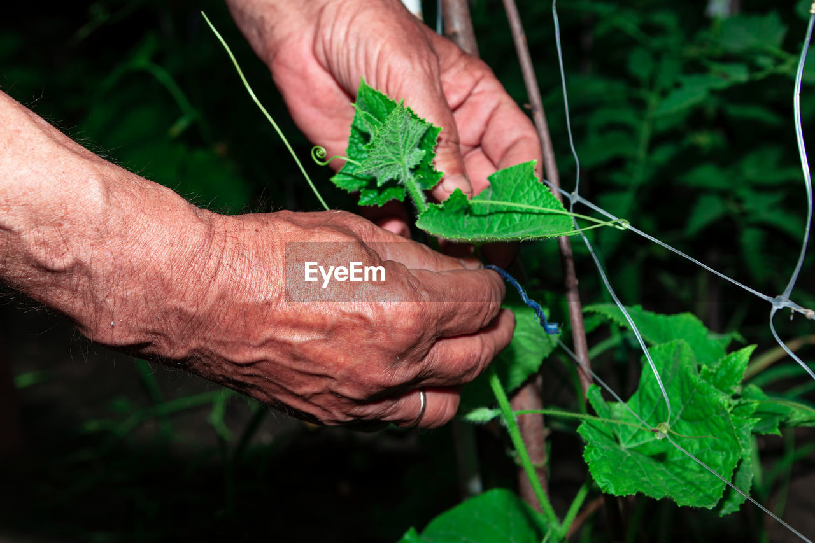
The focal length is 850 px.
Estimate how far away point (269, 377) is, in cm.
31.2
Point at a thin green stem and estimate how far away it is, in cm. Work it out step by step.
Pixel: (265, 111)
Edges: (201, 11), (326, 211)
Size in the image = √((326 − 201)² + (211 − 11)²) = 236 px
Physical size ≈ 9.5 cm
Depth = focal length × physical size ÷ size in the image = 850 × 9.5 ÷ 236 = 34.2 cm
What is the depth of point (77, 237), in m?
0.291
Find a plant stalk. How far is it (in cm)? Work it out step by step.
Pixel: (521, 449)
Edges: (489, 368), (556, 529)
Size in the image = √((556 − 489)² + (529 − 368)²) = 174 px
Physical size ≈ 6.8 cm
Depth = focal length × physical size ÷ size in the image = 850 × 6.8 ÷ 174 = 33.2 cm
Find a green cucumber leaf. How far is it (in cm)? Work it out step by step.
Pixel: (659, 456)
Edges: (591, 473), (731, 401)
Size in the image = √((731 − 591)² + (473 − 401)²) = 157 px
Physical size ≈ 5.7 cm
Depth = focal length × physical size ÷ size in the image = 850 × 5.7 ÷ 157 = 30.9 cm
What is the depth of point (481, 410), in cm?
34.9
